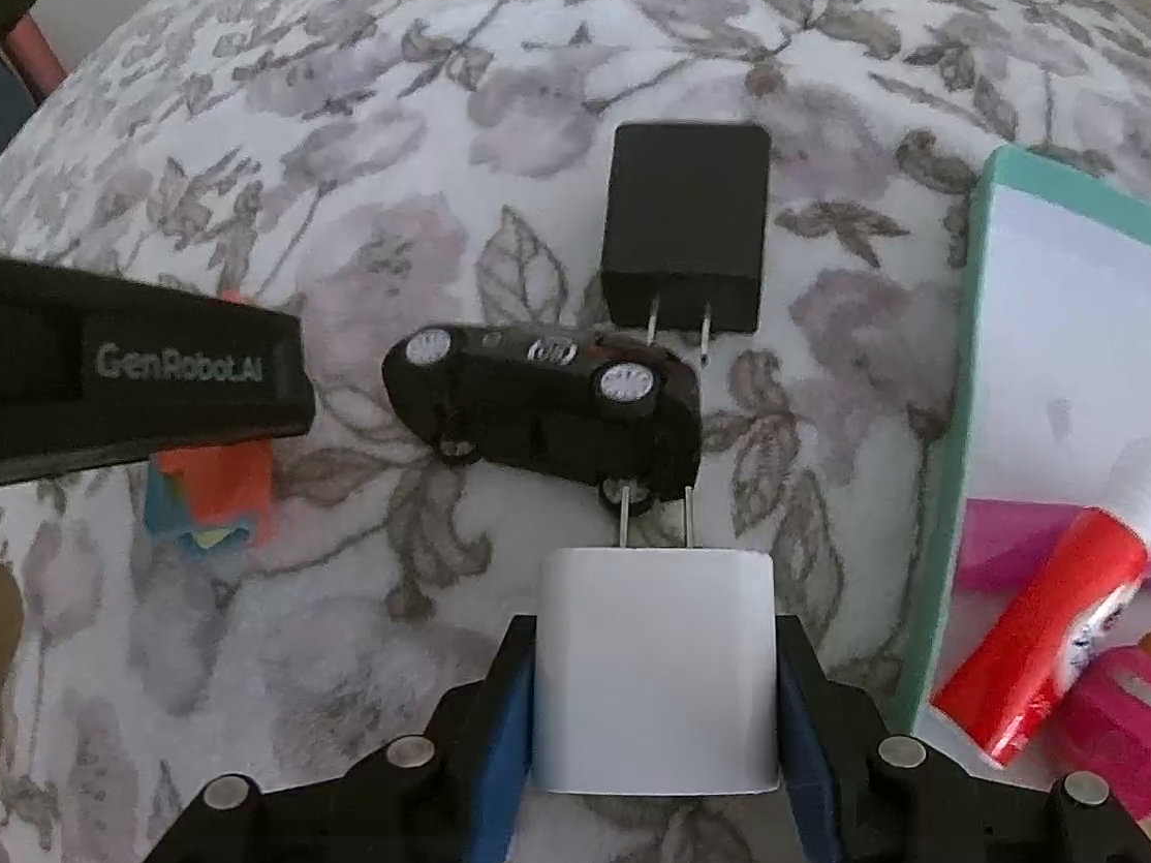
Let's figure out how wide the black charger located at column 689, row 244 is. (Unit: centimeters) Around 3.8 centimeters.
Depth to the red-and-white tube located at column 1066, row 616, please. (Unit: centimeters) Around 9.8 centimeters.
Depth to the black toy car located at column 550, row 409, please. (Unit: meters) Around 0.127 meters.
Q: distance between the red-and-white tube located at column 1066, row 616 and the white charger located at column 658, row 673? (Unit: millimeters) Around 77 millimeters.
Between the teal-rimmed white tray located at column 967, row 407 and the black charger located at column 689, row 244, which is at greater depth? The black charger.
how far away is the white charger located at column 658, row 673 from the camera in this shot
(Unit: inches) Around 4.0 inches.
